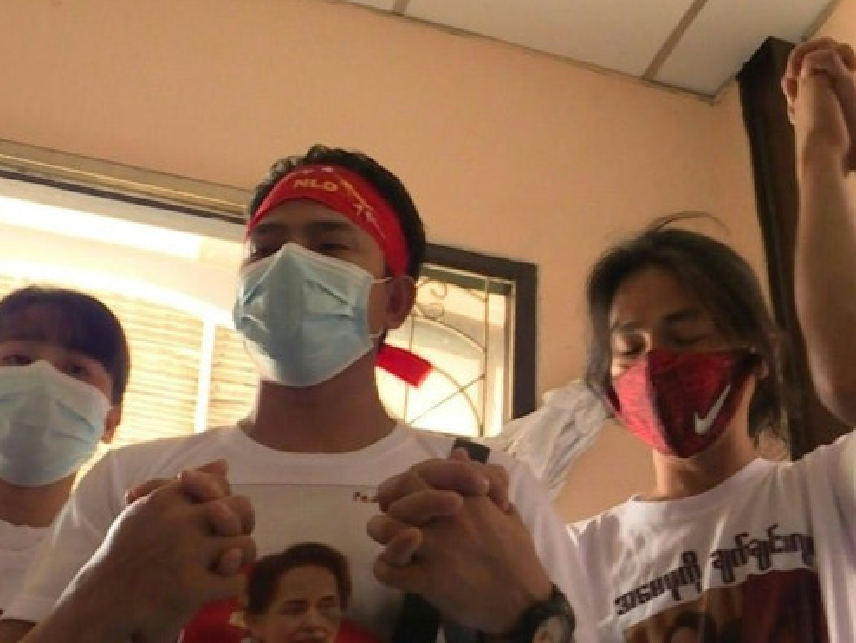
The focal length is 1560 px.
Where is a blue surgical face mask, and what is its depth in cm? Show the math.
Location: (304, 316)
Edge pixels: (238, 281), (369, 349)
Size in pixels = sqrt((369 - 238)^2 + (349 - 281)^2) = 148 px
Real size ≈ 13.9 cm
Depth = focal length * real size / size in pixels = 1560 * 13.9 / 148 = 146.5 cm
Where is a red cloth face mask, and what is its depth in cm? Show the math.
Location: (680, 397)
Edge pixels: (617, 415), (749, 371)
Size in pixels = sqrt((749 - 617)^2 + (415 - 371)^2) = 139 px
Real size ≈ 14.2 cm
Depth = focal length * real size / size in pixels = 1560 * 14.2 / 139 = 159.4 cm
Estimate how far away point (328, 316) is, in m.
1.464
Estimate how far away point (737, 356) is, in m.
1.624
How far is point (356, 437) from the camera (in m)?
1.443
